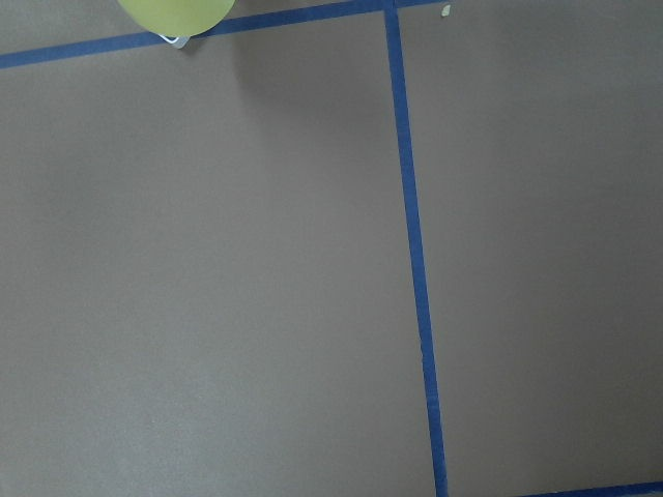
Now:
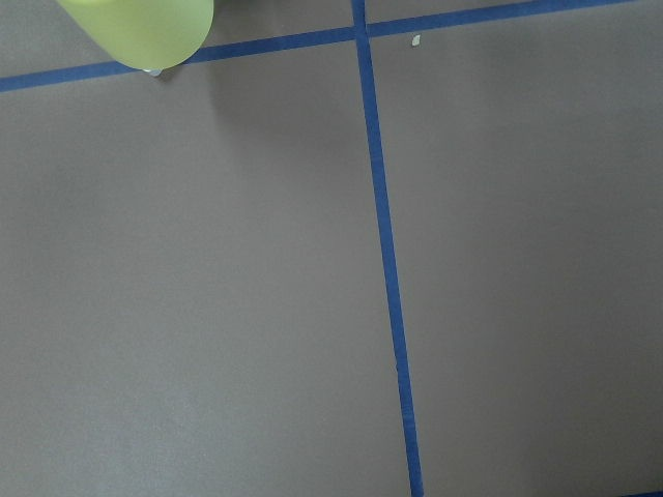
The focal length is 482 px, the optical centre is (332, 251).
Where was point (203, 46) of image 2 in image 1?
[228, 17]
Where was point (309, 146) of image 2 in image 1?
[334, 120]
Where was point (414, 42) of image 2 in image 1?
[444, 13]
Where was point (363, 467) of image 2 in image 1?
[385, 448]
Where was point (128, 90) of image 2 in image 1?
[152, 63]
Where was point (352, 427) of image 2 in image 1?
[375, 407]
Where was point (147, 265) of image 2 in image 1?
[170, 241]
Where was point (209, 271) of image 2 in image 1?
[232, 248]
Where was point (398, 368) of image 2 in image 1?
[422, 348]
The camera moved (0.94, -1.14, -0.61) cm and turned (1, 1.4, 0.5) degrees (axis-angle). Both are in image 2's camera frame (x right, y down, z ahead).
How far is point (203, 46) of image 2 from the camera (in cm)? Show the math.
Match in image 1: (228, 17)
Lens distortion: small
Without the rotation = (228, 17) rotated by (-1, -1.4, -0.5) degrees = (215, 27)
Disparity in y = 27 - 46 = -19 px
Pixels from centre = 27 - 251 = -224 px
Depth = (focal length · move down - pixels from centre · move ahead) / disparity = (482 · (-1.14) - (-224) · (-0.61)) / (-19) = (-549.48 - 136.64) / (-19) = -686.12 / (-19) = 36.1 cm
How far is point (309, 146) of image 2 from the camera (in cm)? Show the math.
Match in image 1: (334, 120)
Lens distortion: small
Without the rotation = (334, 120) rotated by (-1, -1.4, -0.5) degrees = (321, 129)
Disparity in y = 129 - 146 = -17 px
Pixels from centre = 129 - 251 = -122 px
Depth = (focal length · move down - pixels from centre · move ahead) / disparity = (482 · (-1.14) - (-122) · (-0.61)) / (-17) = (-549.48 - 74.42) / (-17) = -623.9 / (-17) = 36.7 cm
